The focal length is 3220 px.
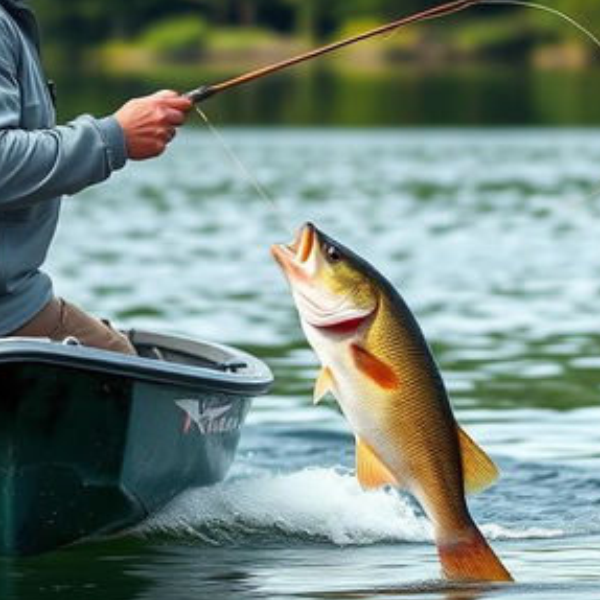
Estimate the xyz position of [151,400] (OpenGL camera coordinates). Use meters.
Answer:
(-0.50, -0.34, -10.80)

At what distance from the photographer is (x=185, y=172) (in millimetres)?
42808

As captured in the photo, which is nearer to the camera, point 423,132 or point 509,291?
point 509,291

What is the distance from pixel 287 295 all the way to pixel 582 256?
404 cm

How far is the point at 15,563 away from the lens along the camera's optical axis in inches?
435

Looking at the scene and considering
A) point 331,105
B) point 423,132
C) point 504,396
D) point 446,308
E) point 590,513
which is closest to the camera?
point 590,513

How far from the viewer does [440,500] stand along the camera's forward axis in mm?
9610

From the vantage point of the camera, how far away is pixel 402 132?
52.5 meters

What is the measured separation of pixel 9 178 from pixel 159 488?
67.0 inches

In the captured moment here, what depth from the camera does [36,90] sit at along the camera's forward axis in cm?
1030

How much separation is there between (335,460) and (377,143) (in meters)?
35.1

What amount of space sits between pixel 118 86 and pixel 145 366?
6715 centimetres

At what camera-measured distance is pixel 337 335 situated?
9259 mm

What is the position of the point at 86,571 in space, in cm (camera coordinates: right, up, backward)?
(-73, -93, -1094)

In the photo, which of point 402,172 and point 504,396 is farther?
point 402,172

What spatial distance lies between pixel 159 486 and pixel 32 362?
3.69 feet

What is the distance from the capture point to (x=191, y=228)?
100.0ft

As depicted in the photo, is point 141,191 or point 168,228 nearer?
point 168,228

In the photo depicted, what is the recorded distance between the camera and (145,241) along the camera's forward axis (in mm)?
28835

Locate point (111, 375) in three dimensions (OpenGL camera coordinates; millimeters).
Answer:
(-616, -246, -10514)

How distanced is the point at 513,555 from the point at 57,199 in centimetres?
210

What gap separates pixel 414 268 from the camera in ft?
81.4

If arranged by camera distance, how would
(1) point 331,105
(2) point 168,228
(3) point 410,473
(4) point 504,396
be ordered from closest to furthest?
(3) point 410,473, (4) point 504,396, (2) point 168,228, (1) point 331,105
